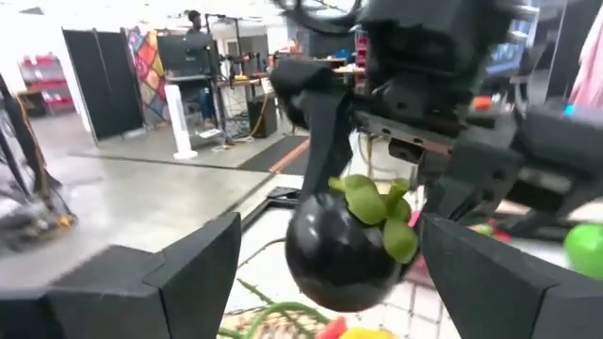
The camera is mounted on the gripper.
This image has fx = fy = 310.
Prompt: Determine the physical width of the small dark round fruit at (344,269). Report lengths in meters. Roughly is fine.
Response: 0.06 meters.

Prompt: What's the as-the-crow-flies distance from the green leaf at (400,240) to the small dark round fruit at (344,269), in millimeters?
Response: 28 millimeters.

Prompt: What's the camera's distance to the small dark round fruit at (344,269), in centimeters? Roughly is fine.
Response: 13 centimeters.

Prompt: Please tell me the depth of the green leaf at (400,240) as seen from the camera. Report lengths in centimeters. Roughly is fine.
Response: 14 centimeters.

